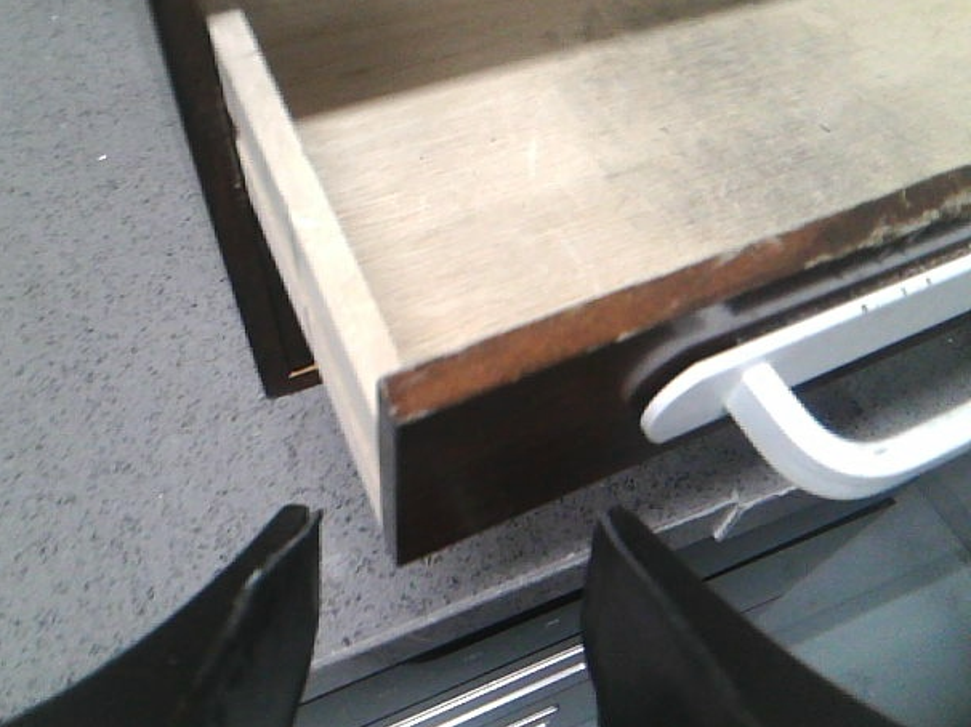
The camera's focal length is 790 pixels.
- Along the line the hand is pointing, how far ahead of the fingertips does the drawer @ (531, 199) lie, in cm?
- 16 cm
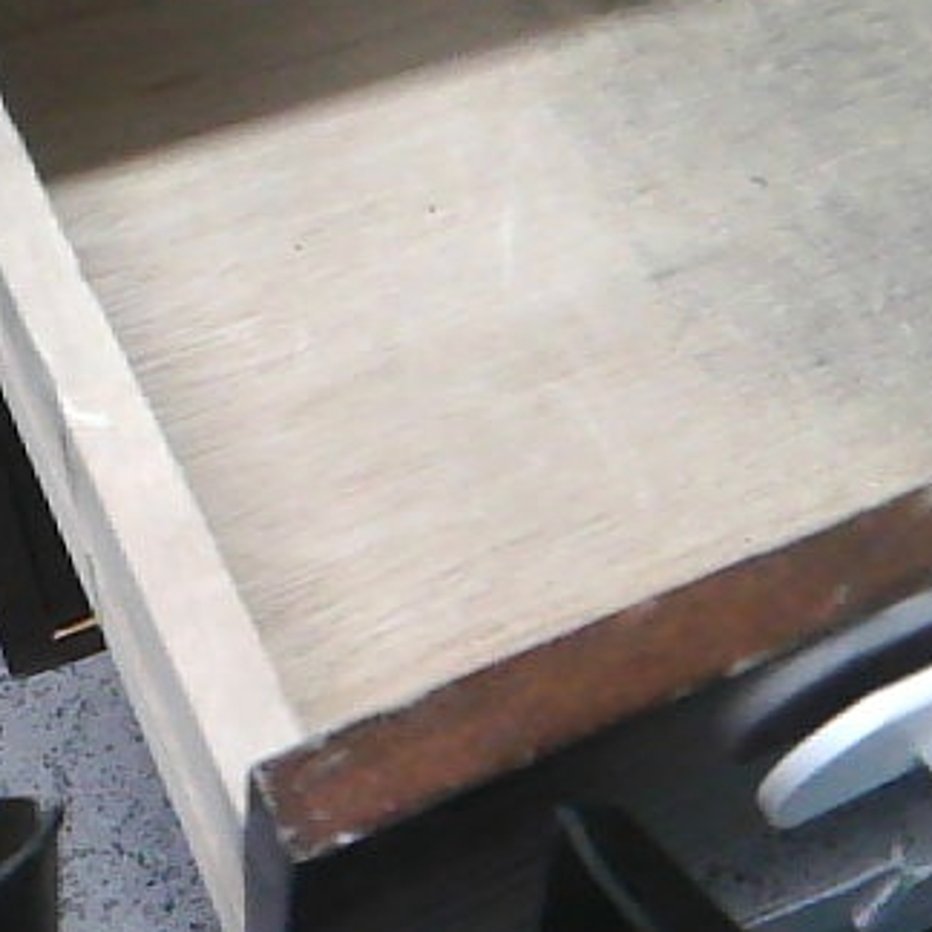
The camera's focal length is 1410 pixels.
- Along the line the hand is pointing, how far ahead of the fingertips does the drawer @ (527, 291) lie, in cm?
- 14 cm
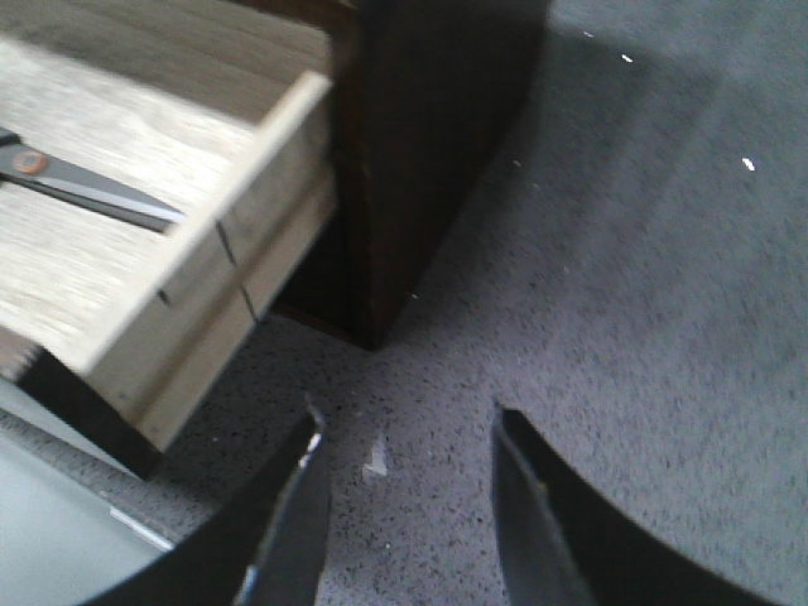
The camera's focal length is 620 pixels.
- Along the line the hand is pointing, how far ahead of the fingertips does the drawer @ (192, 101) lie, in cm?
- 20 cm
